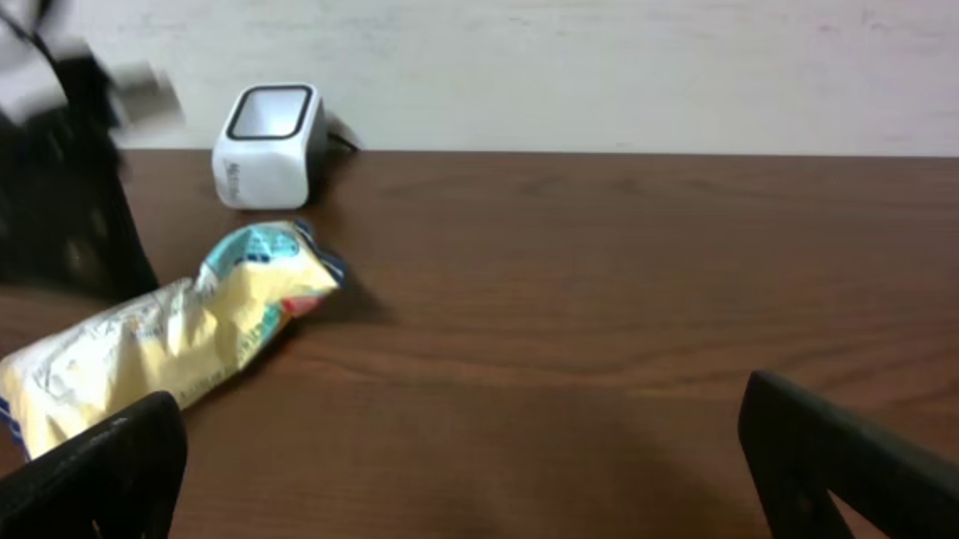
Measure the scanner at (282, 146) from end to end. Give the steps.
Actual size ≈ 10.9 cm
Edge pixels: (214, 146), (330, 146)
Size in the image = 330 - 214 = 116 px
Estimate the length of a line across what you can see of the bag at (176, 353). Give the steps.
Actual size ≈ 6.6 cm
Edge pixels: (144, 295), (201, 398)
Size in the image = sqrt((201 - 144)^2 + (398 - 295)^2) = 118 px
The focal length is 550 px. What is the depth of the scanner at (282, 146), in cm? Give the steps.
Depth = focal length * actual size / size in the image = 550 * 10.9 / 116 = 51.7 cm
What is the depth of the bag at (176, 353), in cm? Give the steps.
Depth = focal length * actual size / size in the image = 550 * 6.6 / 118 = 30.8 cm
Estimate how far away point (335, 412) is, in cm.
30.5
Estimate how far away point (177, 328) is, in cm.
29.6
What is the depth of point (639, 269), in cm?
41.1
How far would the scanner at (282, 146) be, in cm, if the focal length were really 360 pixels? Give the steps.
Depth = focal length * actual size / size in the image = 360 * 10.9 / 116 = 33.8 cm
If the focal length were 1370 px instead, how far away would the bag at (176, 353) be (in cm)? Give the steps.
Depth = focal length * actual size / size in the image = 1370 * 6.6 / 118 = 76.6 cm
